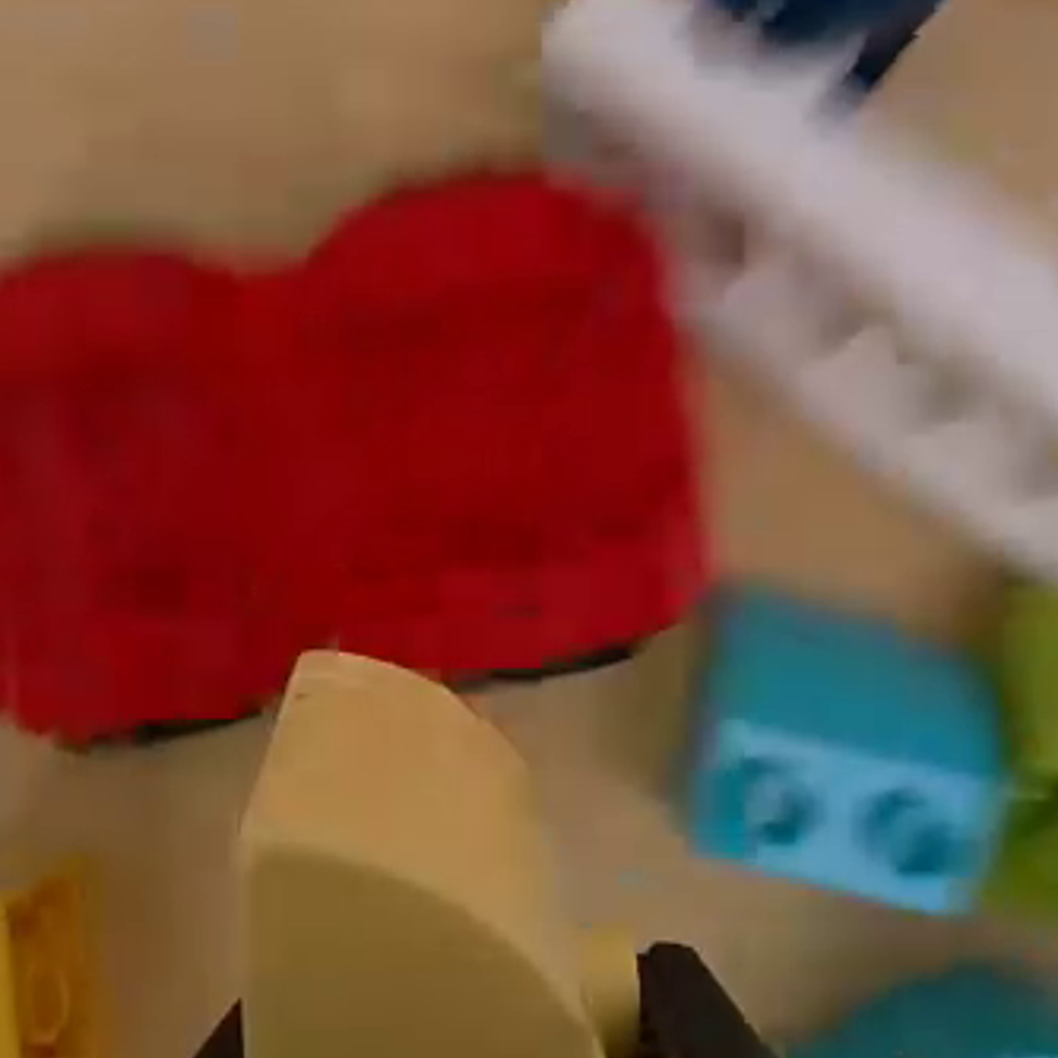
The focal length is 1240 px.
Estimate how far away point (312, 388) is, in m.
0.148
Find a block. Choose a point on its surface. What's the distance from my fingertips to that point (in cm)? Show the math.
Where the fingertips would meet: at (473, 1028), depth ≈ 9.5 cm
Block: at (853, 739), depth ≈ 14.3 cm
Forward = object depth - fingertip depth = 14.3 - 9.5 = 4.8 cm
Right of the fingertips ≈ 4.4 cm
Down from the fingertips ≈ -1.6 cm
Total distance = √(forward² + right² + down²) = √(4.8² + 4.4² + (-1.6)²) = 6.7 cm
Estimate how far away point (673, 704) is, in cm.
17.3
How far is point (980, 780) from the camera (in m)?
0.141
